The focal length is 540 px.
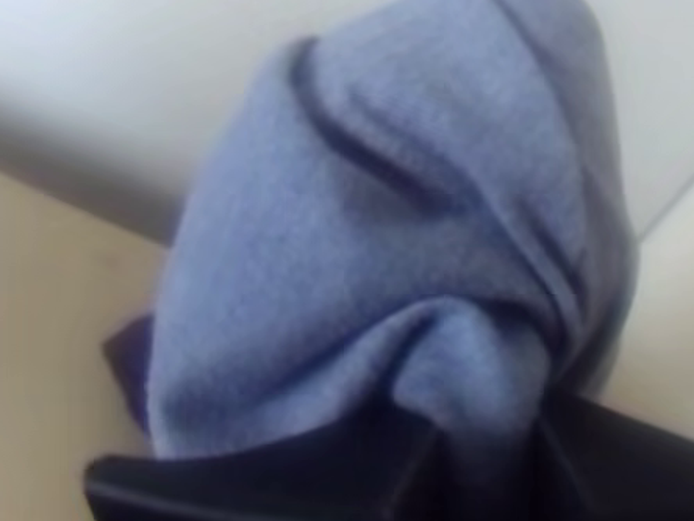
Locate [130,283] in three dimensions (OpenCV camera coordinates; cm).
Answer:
(-20.0, 2.1, 46.2)

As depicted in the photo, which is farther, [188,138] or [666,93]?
[188,138]

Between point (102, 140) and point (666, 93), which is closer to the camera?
point (666, 93)

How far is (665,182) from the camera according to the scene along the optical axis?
588 millimetres

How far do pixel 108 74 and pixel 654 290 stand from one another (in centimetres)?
74.7

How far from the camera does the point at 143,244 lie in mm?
492

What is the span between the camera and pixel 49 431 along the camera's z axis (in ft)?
1.149

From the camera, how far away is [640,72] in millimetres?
493

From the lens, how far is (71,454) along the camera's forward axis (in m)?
0.346

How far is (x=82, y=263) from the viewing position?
453 mm

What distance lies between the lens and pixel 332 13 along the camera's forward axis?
19.85 inches

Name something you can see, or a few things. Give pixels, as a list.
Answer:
- blue t-shirt (418, 207)

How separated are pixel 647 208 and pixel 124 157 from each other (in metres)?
0.695

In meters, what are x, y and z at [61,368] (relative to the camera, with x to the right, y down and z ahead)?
(-0.237, 0.084, 0.386)

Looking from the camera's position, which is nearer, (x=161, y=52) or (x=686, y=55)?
(x=686, y=55)

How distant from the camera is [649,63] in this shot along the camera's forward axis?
48.3cm

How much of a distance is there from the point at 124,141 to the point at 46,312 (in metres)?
0.304

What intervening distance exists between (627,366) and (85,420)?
637mm
